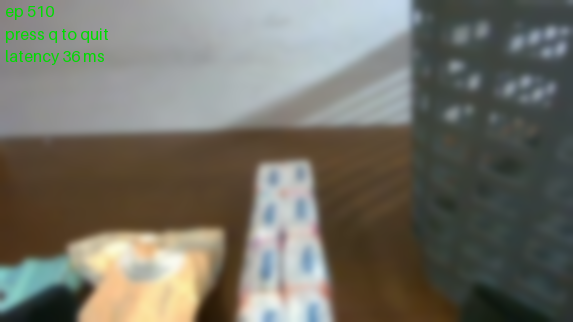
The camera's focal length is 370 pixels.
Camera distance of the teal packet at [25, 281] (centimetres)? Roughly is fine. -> I'd say 28 centimetres.
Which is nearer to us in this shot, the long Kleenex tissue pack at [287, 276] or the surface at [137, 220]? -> It looks like the long Kleenex tissue pack at [287, 276] is nearer.
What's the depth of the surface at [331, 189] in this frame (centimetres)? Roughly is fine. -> Its depth is about 45 centimetres.
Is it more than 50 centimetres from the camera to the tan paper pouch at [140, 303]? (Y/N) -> N
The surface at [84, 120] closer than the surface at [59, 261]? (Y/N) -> N
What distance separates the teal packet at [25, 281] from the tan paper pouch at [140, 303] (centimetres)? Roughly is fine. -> It comes to 10 centimetres.
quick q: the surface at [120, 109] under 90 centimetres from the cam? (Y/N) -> Y
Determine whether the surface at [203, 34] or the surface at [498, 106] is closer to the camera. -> Going with the surface at [498, 106].
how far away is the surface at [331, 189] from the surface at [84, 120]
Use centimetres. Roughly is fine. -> roughly 47 centimetres
